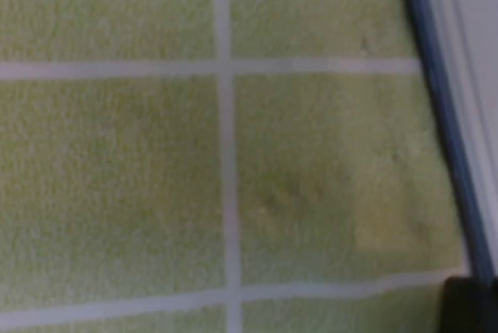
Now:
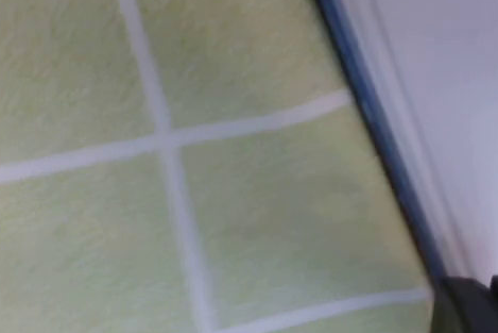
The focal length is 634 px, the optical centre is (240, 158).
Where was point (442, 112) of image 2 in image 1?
out of view
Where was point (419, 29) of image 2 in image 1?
[497, 8]
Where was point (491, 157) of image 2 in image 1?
out of view
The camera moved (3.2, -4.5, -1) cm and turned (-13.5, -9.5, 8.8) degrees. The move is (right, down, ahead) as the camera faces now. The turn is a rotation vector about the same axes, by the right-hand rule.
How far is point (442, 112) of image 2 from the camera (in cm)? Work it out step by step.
In image 1: out of view, so can't triangulate
Depth by eye ~ 12.5 cm
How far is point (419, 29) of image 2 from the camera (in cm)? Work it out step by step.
In image 1: (497, 8)
Lens distortion: small
Corrected for the turn = (497, 8) rotated by (13.5, 9.5, -8.8) degrees = (620, -241)
Shift in y = -241 - 29 = -270 px
Pixels from centre = -241 - 158 = -399 px
Depth = (focal length * move down - pixels from centre * move ahead) / shift = (634 * (-4.5) - (-399) * (-1)) / (-270) = (-2853 - 399) / (-270) = -3252 / (-270) = 12.0 cm
